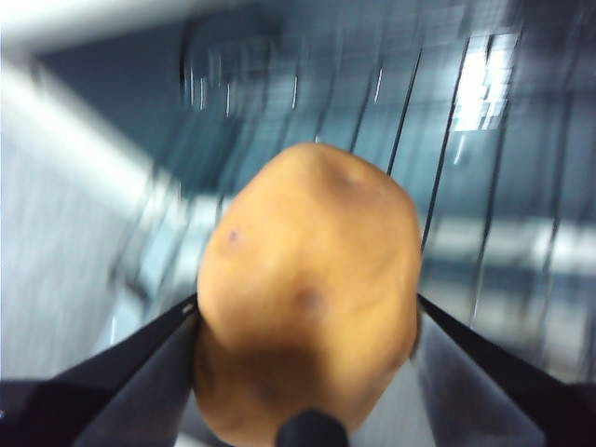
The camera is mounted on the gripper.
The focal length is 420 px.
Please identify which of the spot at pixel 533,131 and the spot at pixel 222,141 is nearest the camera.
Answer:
Looking at the spot at pixel 533,131 and the spot at pixel 222,141, what sits nearer the lens is the spot at pixel 533,131.
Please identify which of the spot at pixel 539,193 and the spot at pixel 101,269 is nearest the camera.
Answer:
Looking at the spot at pixel 539,193 and the spot at pixel 101,269, what sits nearer the lens is the spot at pixel 539,193.
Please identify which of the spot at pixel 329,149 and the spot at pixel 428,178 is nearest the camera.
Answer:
Looking at the spot at pixel 329,149 and the spot at pixel 428,178, what sits nearer the lens is the spot at pixel 329,149.
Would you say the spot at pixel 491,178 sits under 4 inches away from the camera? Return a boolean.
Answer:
false
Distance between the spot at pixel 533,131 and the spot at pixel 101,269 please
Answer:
Measured point to point, the spot at pixel 533,131 and the spot at pixel 101,269 are 13.8 inches apart.
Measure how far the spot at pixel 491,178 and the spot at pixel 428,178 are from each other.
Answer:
Measured point to point, the spot at pixel 491,178 and the spot at pixel 428,178 are 1.4 inches apart.
